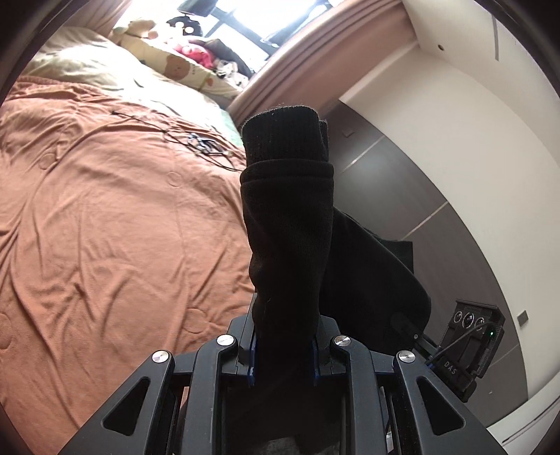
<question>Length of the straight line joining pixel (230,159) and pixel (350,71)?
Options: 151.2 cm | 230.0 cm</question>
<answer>151.2 cm</answer>
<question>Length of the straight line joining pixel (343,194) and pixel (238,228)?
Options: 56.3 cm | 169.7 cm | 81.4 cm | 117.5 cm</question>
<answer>117.5 cm</answer>
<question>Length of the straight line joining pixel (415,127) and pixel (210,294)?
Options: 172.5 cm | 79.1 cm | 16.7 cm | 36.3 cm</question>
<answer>172.5 cm</answer>
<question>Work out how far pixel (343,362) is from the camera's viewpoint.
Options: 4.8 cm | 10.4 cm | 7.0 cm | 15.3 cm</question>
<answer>7.0 cm</answer>
